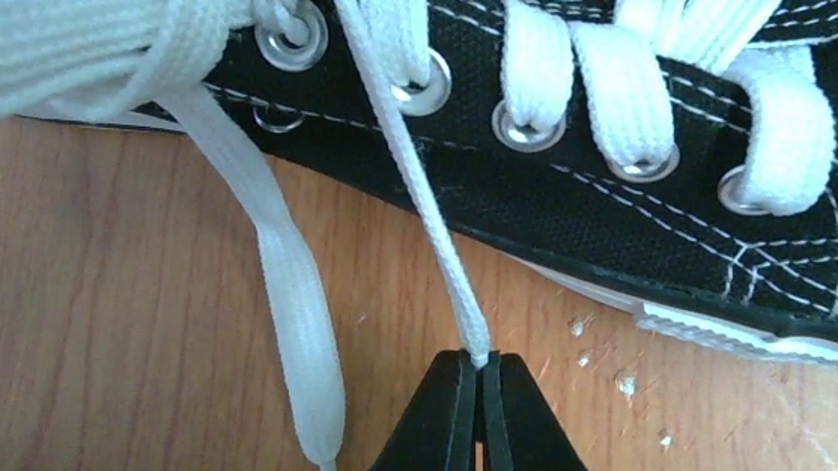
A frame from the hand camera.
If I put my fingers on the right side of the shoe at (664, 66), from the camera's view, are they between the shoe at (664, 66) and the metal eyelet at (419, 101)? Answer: no
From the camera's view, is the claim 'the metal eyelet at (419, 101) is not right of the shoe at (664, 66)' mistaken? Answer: no
